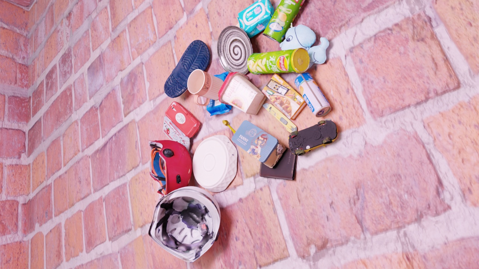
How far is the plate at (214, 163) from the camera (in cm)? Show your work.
Endpoints: (215, 135), (215, 192)
Physical size ≈ 20.5 cm
Apparent size = 192 - 135 = 57 px
Focal length ≈ 340 px
Depth = focal length × physical size / apparent size = 340 × 20.5 / 57 = 122.3 cm
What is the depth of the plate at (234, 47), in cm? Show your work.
Endpoints: (233, 25), (233, 72)
Physical size ≈ 16.3 cm
Apparent size = 72 - 25 = 47 px
Depth = focal length × physical size / apparent size = 340 × 16.3 / 47 = 117.9 cm
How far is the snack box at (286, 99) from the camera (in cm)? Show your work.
Endpoints: (267, 83), (300, 112)
Physical size ≈ 13.7 cm
Apparent size = √((300 - 267)² + (112 - 83)²) = 44 px
Depth = focal length × physical size / apparent size = 340 × 13.7 / 44 = 105.9 cm
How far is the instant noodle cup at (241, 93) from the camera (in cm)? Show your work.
Endpoints: (222, 83), (263, 103)
Physical size ≈ 14.9 cm
Apparent size = √((263 - 222)² + (103 - 83)²) = 46 px
Depth = focal length × physical size / apparent size = 340 × 14.9 / 46 = 110.1 cm
